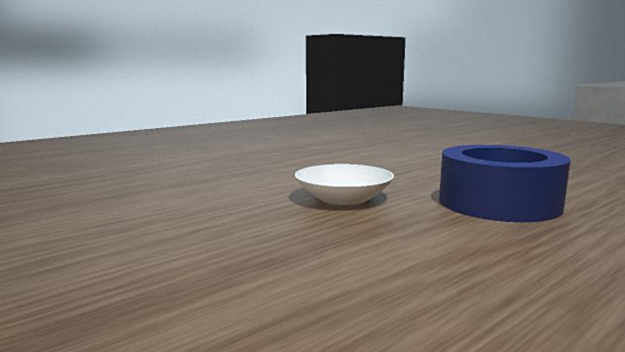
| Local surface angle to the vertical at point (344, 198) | 49 deg |
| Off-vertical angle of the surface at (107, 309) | 90 deg |
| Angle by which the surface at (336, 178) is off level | 42 deg |
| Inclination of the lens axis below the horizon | 13 deg |
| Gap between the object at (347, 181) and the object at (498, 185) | 2 inches |
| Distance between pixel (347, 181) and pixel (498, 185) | 6 inches |
